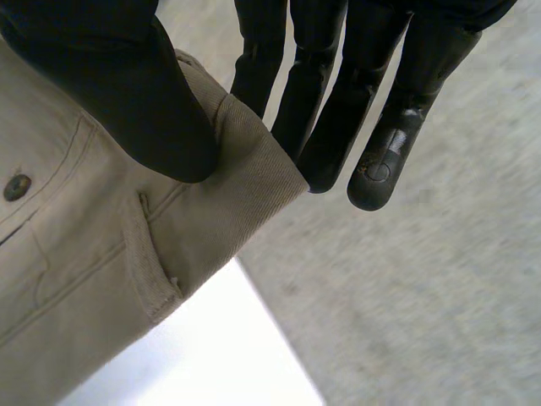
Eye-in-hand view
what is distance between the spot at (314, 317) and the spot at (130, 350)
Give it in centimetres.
It comes to 38.9 cm.

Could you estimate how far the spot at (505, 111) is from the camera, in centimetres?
55.8 cm from the camera.

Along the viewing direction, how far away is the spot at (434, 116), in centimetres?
Approximately 60.1 cm.

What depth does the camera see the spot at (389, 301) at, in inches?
The spot at (389, 301) sits about 24.6 in away.

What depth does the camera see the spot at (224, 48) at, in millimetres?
Somewhere near 776 mm.

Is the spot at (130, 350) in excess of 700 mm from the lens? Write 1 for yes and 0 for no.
0

